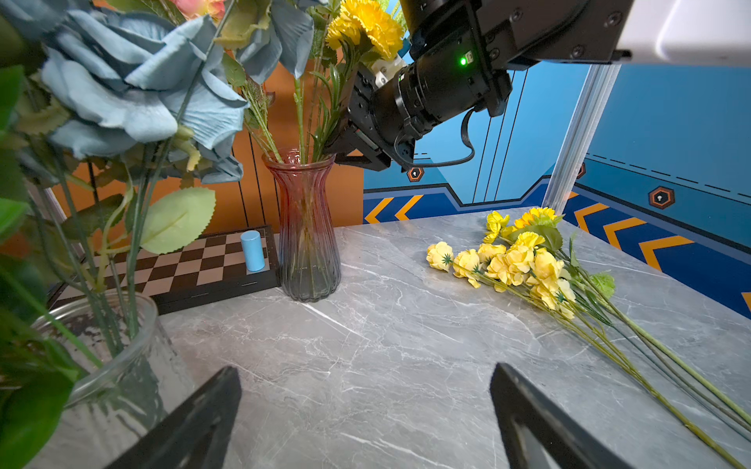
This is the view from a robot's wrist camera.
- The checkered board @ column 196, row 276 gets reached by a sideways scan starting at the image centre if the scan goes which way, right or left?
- left
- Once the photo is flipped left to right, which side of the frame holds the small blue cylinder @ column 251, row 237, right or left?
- right
